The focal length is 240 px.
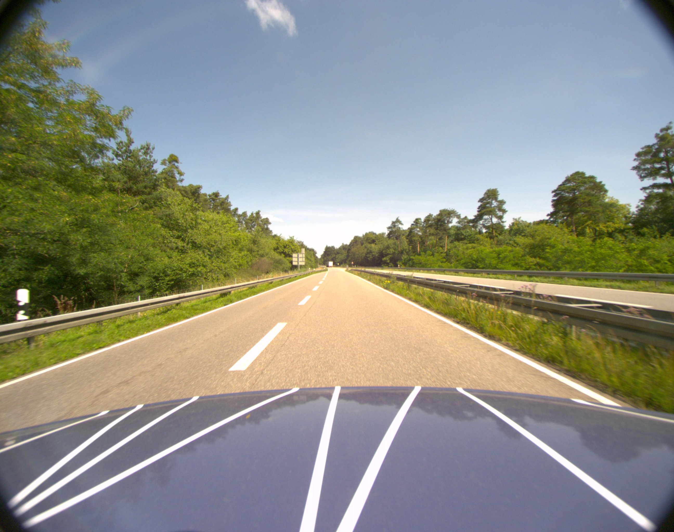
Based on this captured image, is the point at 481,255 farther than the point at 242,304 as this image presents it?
Yes

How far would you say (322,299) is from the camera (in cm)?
1172

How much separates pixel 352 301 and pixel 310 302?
195 centimetres

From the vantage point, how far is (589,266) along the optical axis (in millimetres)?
16120

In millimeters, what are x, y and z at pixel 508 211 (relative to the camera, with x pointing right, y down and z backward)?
(33779, -11410, -47059)

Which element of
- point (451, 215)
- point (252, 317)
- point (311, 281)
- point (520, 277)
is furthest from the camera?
point (451, 215)

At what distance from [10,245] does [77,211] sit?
6.79ft

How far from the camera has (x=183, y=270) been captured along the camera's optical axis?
1642 cm

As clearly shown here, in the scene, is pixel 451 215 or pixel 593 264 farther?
pixel 451 215

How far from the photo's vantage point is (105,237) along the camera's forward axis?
9.02m

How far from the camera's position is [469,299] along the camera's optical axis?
6276 mm

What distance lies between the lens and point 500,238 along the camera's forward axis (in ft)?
182

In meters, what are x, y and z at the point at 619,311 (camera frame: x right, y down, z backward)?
(8.63, 1.30, -7.27)

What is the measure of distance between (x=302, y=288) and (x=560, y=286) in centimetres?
1616

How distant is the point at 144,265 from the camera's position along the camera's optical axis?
48.2ft

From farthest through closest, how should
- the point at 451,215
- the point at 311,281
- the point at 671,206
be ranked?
the point at 451,215 → the point at 671,206 → the point at 311,281

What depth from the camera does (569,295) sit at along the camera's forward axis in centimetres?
1064

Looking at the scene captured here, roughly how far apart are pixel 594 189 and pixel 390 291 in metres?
43.7

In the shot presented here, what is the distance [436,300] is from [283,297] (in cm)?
806

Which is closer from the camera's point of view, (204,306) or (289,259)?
(204,306)

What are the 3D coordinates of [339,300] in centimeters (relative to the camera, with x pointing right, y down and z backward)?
(6, 154, -1140)

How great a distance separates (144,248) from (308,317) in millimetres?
14125

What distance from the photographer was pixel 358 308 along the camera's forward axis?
9252mm
